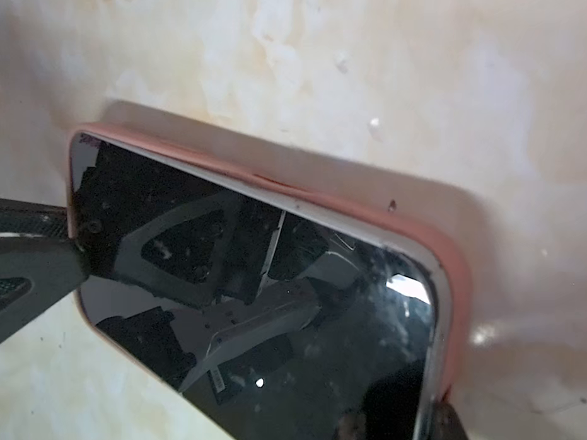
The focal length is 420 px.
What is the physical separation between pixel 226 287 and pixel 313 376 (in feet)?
0.111

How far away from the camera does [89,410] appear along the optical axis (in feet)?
0.738

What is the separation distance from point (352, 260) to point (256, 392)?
0.051 meters

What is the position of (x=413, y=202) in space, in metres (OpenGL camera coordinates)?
(0.028, 0.004, -0.097)

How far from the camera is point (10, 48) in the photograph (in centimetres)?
21.4

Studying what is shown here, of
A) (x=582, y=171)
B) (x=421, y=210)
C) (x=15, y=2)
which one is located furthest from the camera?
(x=15, y=2)

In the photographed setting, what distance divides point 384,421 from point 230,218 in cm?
6.1

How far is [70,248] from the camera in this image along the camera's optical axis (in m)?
0.165

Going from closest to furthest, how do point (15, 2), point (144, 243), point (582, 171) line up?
point (582, 171) → point (144, 243) → point (15, 2)

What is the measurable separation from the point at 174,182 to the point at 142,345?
0.058 metres

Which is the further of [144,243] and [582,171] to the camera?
[144,243]

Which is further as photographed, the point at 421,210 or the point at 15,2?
the point at 15,2

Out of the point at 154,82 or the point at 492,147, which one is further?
the point at 154,82

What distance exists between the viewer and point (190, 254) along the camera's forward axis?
134 mm

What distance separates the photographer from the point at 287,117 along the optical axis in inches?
4.63

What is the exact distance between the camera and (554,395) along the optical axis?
83 millimetres

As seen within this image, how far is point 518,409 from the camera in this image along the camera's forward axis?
0.088 metres

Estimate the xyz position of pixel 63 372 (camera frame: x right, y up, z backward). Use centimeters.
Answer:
(-10.2, -6.5, -23.5)

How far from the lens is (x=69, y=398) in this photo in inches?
9.29

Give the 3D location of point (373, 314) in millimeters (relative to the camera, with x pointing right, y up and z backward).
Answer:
(18, -19, -93)

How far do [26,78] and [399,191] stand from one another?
0.181 m

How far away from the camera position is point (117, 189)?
15.4 cm

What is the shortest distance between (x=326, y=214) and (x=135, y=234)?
0.076 meters
